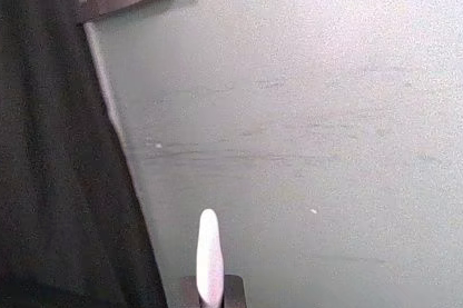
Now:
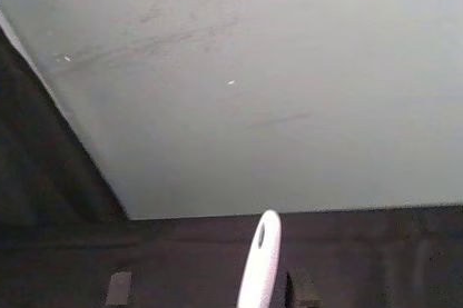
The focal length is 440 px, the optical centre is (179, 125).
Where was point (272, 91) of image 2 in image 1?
[351, 230]
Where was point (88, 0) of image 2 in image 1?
[197, 103]
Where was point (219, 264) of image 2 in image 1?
out of view
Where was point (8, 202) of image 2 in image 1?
[63, 264]
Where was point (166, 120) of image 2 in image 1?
[237, 227]
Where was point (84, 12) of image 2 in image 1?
[189, 112]
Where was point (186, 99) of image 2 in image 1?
[263, 213]
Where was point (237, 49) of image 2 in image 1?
[328, 183]
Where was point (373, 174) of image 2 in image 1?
out of view
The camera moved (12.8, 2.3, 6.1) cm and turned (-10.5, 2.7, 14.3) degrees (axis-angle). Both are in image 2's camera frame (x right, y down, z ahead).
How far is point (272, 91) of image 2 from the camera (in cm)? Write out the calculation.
Match in image 1: (351, 230)
Lens distortion: small
Corrected for the turn = (351, 230) rotated by (10.5, -2.7, -14.3) degrees = (335, 106)
Shift in x = 335 - 272 = 63 px
Pixels from centre = 335 - 179 = 156 px
Depth = (focal length * move right - pixels from centre * move ahead) / shift = (440 * 12.8 - 156 * 6.1) / 63 = (5632 - 951.6) / 63 = 4680.4 / 63 = 74.3 cm
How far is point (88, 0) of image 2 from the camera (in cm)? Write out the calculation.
Match in image 1: (197, 103)
Lens distortion: small
Corrected for the turn = (197, 103) rotated by (10.5, -2.7, -14.3) degrees = (160, 20)
Shift in x = 160 - 88 = 72 px
Pixels from centre = 160 - 179 = -19 px
Depth = (focal length * move right - pixels from centre * move ahead) / shift = (440 * 12.8 - (-19) * 6.1) / 72 = (5632 - (-115.9)) / 72 = 5747.9 / 72 = 79.8 cm
